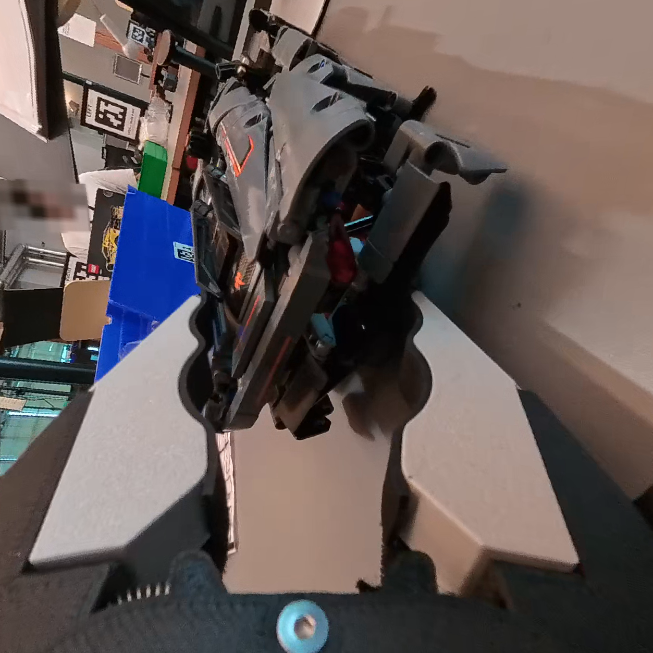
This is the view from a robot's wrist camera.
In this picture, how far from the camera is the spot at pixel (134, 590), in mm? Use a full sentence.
From the viewpoint of this photo, the spot at pixel (134, 590) is 62 millimeters away.
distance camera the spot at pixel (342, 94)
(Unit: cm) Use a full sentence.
In this image, the depth of the spot at pixel (342, 94) is roughly 10.9 centimeters.
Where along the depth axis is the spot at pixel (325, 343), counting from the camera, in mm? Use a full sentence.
The range from the camera to the spot at pixel (325, 343) is 122 millimeters.
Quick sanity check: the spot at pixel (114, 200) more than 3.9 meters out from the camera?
no
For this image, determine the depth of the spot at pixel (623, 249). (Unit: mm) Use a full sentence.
In camera coordinates, the spot at pixel (623, 249) has a depth of 102 millimeters.
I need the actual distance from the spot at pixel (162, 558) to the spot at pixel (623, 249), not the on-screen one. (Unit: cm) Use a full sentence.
The direct distance between the spot at pixel (162, 558) and the spot at pixel (623, 249) works out to 11.5 centimeters.
